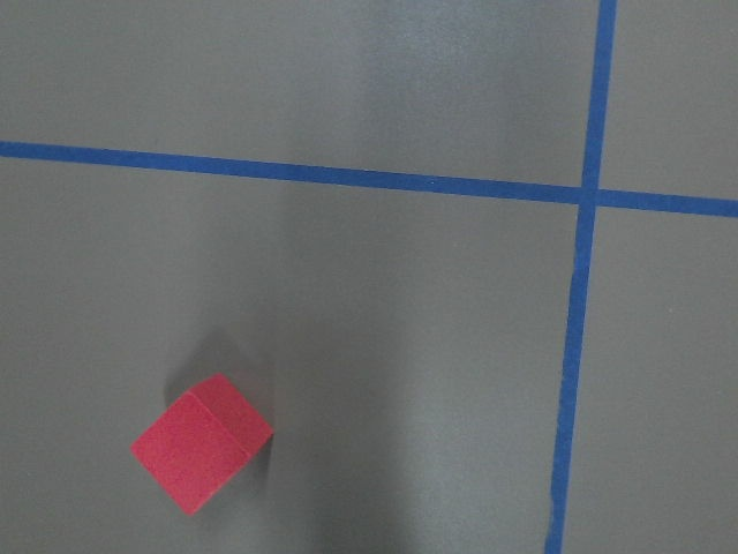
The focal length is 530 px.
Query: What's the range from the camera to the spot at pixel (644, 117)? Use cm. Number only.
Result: 31.2
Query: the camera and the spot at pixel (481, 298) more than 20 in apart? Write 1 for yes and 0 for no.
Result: 0
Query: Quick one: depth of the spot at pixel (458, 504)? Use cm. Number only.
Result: 32.7
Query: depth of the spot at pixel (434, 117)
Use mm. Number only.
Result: 322
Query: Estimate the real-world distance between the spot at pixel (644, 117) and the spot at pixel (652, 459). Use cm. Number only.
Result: 20.3
